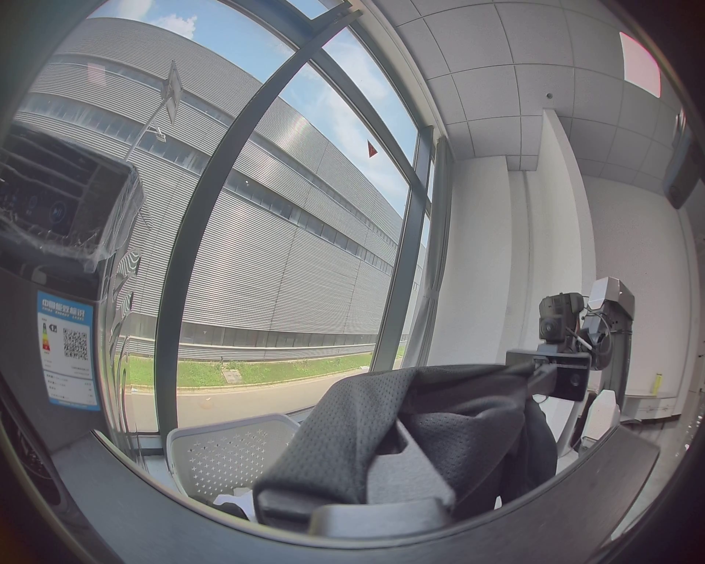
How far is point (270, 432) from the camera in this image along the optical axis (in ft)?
1.386

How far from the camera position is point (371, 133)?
1.098m

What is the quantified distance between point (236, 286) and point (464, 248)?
6.455 feet

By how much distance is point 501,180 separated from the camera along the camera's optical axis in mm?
1655

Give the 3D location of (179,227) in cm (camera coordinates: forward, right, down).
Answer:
(38.1, -44.0, -14.1)

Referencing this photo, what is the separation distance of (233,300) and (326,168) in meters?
0.734

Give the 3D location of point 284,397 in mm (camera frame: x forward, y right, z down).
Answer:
(809, -317, 556)

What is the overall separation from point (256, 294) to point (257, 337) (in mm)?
181

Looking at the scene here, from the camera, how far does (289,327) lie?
2.710 ft

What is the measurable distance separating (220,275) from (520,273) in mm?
2377

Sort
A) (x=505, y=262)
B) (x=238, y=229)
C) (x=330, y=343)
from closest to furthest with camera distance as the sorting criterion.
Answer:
(x=238, y=229) < (x=330, y=343) < (x=505, y=262)

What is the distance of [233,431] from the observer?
0.379 meters

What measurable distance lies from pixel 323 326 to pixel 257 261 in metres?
0.474

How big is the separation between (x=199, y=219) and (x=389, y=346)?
132.8 cm

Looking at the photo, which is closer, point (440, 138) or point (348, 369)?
point (348, 369)

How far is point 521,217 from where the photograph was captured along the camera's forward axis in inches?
64.24

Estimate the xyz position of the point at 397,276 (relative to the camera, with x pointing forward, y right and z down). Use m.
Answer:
(1.419, 0.348, -0.042)

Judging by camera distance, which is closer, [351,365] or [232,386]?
[232,386]

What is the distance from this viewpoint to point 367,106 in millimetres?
954

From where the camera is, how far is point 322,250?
36.12 inches

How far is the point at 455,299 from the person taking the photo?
168.4 cm

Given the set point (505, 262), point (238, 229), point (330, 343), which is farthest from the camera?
point (505, 262)

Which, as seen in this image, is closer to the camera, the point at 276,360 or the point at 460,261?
the point at 276,360
